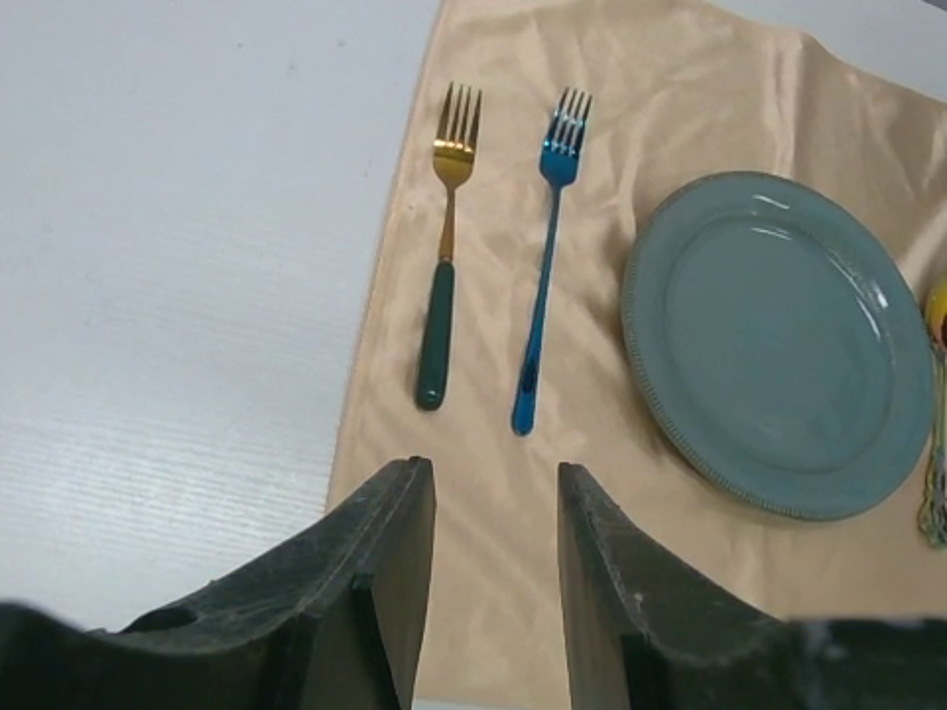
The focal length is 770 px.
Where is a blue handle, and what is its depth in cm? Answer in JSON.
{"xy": [530, 376], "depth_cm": 40.8}
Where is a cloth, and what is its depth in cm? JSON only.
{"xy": [699, 91], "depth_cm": 51.8}
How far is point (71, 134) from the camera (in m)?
0.375
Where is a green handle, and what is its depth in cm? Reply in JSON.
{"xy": [434, 360], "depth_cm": 38.8}
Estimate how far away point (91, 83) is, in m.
0.386
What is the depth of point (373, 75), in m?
0.438
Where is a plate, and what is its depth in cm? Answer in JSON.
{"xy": [778, 343], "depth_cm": 46.7}
